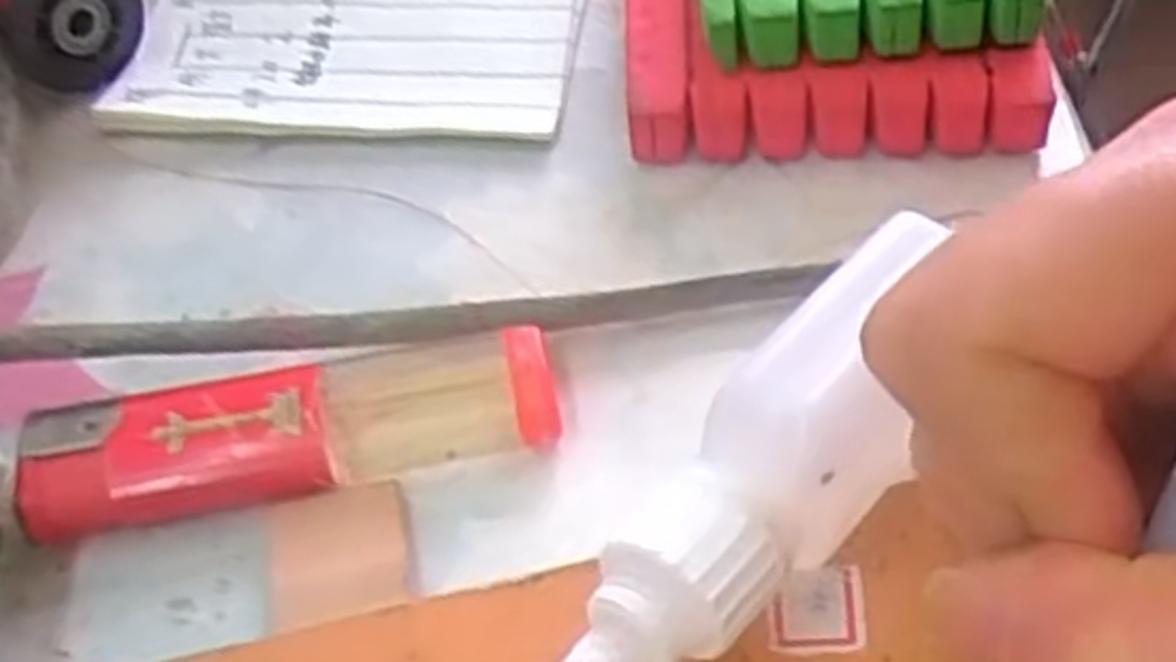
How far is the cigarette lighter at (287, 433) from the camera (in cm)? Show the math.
Edge pixels: (11, 485), (559, 381)
Physical size: about 8.8 cm
Apparent size = sqrt((559 - 11)^2 + (485 - 381)^2) = 558 px
Focal length: about 1370 px
Depth = focal length * physical size / apparent size = 1370 * 8.8 / 558 = 21.6 cm
